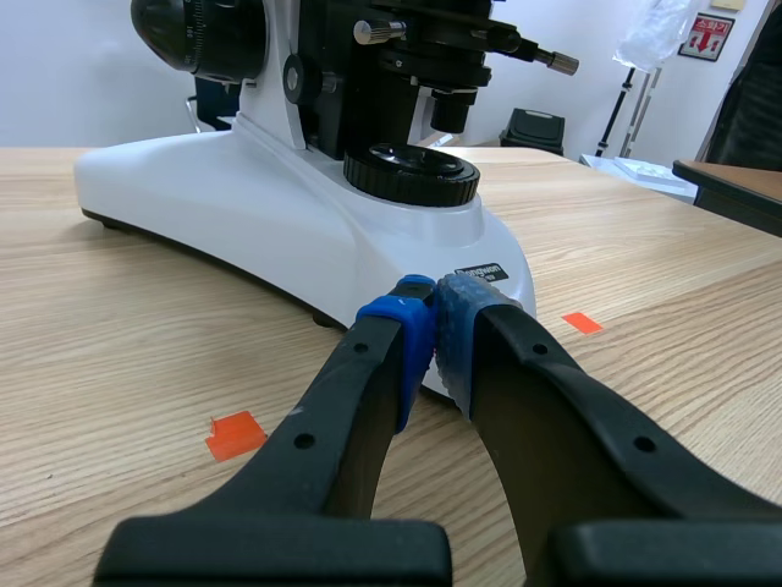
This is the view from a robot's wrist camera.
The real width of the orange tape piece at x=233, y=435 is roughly 19 millimetres.
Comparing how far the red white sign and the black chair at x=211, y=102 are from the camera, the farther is the red white sign.
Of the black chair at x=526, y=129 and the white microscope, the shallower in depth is the white microscope.
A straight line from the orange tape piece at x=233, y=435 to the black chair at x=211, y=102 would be 1189 millimetres long.
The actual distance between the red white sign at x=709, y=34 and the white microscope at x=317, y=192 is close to 2683 millimetres.
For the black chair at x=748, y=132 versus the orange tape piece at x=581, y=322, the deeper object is the black chair.
